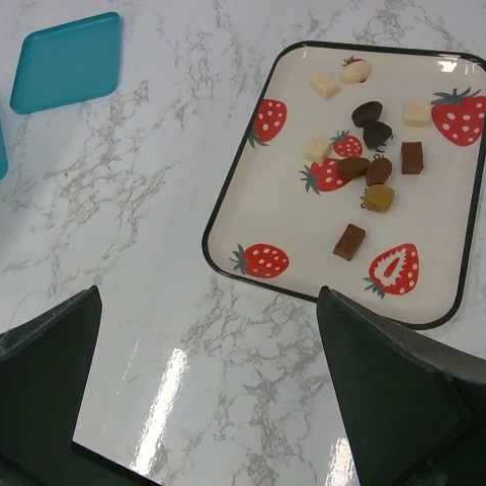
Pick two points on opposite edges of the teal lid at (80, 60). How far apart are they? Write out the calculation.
True span ≈ 19.0 cm
Opposite edges: (15, 77), (121, 50)
Apparent span = √((121 - 15)² + (77 - 50)²) = 109 px
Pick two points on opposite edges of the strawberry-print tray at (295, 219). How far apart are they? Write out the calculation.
True span ≈ 26.9 cm
Opposite edges: (243, 137), (478, 201)
Apparent span = √((478 - 243)² + (201 - 137)²) = 244 px
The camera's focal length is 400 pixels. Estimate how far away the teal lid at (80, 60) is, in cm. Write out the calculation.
Depth = focal length × true span / apparent span = 400 × 19.0 / 109 = 69.7 cm
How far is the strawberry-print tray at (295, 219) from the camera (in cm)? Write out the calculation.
Depth = focal length × true span / apparent span = 400 × 26.9 / 244 = 44.1 cm
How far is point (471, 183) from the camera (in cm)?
42.0
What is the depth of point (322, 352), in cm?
39.0
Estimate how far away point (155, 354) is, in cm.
42.7
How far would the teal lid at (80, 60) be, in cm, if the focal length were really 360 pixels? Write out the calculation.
Depth = focal length × true span / apparent span = 360 × 19.0 / 109 = 62.8 cm
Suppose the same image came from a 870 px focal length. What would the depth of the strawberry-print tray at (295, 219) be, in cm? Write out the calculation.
Depth = focal length × true span / apparent span = 870 × 26.9 / 244 = 95.9 cm
